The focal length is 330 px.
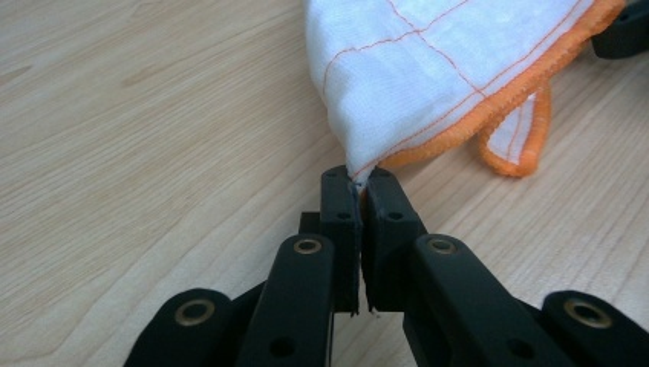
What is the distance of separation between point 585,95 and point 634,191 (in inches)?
2.01

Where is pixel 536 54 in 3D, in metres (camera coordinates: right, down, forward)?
(0.081, -0.050, 0.126)

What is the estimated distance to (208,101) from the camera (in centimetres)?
16.8

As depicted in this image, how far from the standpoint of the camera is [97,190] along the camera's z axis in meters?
0.15

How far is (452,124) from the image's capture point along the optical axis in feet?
0.36

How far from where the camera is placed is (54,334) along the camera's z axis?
11.8cm

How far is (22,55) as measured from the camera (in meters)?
0.20

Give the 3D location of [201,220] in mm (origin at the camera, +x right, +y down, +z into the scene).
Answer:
(-50, 15, 136)

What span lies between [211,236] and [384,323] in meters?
0.07

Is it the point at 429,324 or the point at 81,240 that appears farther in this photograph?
the point at 81,240

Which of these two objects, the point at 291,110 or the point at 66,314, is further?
the point at 291,110

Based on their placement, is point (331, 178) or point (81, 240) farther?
point (81, 240)

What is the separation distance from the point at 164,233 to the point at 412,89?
0.359 feet

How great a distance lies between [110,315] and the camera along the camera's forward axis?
0.12 meters

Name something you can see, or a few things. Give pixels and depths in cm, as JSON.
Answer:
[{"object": "cloth", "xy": [429, 69], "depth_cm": 11.5}]

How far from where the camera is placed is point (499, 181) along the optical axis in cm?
13.5

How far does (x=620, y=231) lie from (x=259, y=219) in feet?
0.45

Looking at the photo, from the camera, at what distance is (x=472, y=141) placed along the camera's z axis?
0.476 feet
